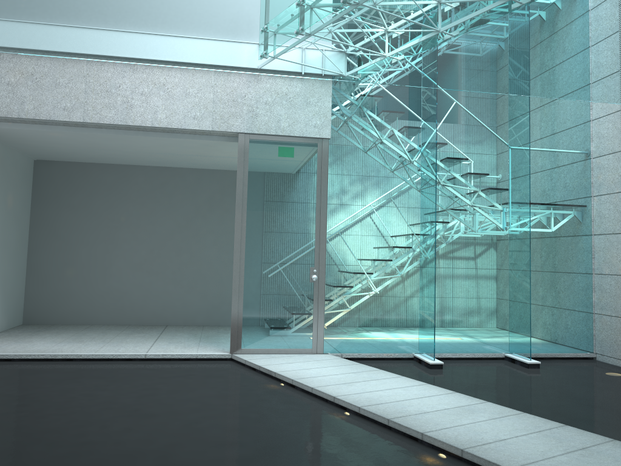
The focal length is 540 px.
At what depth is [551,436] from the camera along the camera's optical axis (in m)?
2.80

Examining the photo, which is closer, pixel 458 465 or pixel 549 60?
pixel 549 60

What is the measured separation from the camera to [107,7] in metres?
1.93

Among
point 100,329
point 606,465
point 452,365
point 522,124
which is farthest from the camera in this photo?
point 100,329

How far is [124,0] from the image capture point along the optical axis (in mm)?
1943

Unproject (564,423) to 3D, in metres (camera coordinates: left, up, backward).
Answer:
(-1.54, -1.26, -3.25)

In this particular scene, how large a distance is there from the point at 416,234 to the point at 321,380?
6.36 feet

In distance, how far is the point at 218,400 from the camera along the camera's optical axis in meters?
3.53

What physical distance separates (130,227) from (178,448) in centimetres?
451

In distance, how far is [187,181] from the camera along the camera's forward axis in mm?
6902

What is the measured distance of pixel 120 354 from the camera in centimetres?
474

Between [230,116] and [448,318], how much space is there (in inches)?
113

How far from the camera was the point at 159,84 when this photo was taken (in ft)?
16.2

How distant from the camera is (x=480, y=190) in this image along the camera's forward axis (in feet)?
17.8

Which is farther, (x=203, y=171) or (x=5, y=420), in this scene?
(x=203, y=171)

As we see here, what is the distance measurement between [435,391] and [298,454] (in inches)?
55.9

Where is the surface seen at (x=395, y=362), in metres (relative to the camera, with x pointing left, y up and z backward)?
(-0.79, -1.38, -5.03)

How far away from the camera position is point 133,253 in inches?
265

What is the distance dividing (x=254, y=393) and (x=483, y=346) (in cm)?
261

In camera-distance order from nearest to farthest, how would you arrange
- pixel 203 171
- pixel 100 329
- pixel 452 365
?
pixel 452 365, pixel 100 329, pixel 203 171

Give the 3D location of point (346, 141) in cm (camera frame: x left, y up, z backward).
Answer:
(-35, 71, -523)

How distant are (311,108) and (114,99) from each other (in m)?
1.81

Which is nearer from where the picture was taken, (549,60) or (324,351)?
(549,60)
